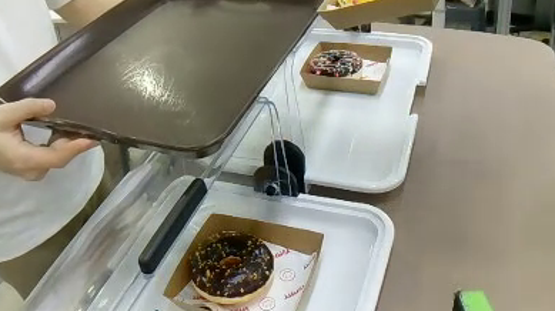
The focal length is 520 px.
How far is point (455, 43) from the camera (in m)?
0.973
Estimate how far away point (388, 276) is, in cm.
56.0
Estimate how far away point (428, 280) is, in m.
0.549
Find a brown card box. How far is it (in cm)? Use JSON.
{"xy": [297, 238], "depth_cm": 59.0}
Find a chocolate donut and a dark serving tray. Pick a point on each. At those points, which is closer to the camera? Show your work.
Chocolate donut: at (233, 264), depth ≈ 55.5 cm
Dark serving tray: at (170, 46), depth ≈ 61.8 cm
Comparison: 55.5 < 61.8
Closer to the camera: chocolate donut
